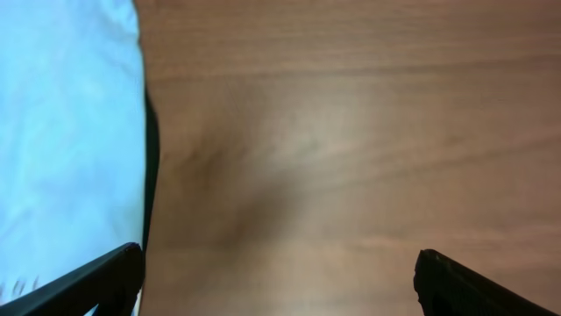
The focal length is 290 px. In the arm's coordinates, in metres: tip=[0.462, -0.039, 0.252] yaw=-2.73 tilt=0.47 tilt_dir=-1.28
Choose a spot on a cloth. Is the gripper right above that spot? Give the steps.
Cloth: at (73, 149)
Going straight down, the gripper lands at: (267, 189)
Error right in the image ≈ -0.220 m
Error up in the image ≈ 0.045 m
Image right, in the arm's axes = (cos(yaw), sin(yaw)) = (cos(-2.73), sin(-2.73)) = (-0.916, -0.400)
Image up, in the arm's axes = (-sin(yaw), cos(yaw)) = (0.400, -0.916)
Move = error right × image right + error up × image up = -0.220 × (-0.916, -0.400) + 0.045 × (0.400, -0.916) = (0.220, 0.047) m
New position = tip + move = (0.462, -0.039) + (0.220, 0.047) = (0.682, 0.008) m
Length of the move = √(0.220² + 0.047²) = 0.225 m
Lined up (within 0.02 m)? 0.225 ≥ 0.02, so no
